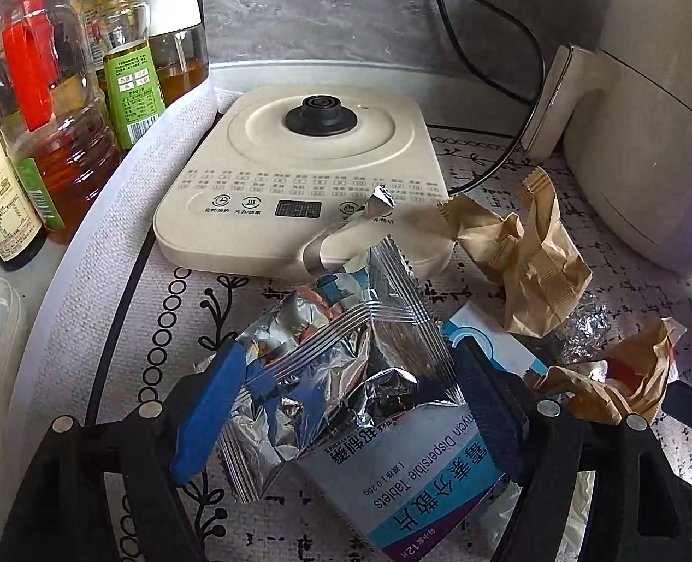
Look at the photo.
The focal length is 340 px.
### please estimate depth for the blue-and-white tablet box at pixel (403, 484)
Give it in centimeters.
10.1

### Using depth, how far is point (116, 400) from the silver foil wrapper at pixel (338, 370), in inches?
4.5

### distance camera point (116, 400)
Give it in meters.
0.129

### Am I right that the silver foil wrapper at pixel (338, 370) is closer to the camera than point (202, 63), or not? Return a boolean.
True

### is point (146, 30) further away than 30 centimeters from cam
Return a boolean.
False

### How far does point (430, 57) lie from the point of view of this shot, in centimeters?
28.0

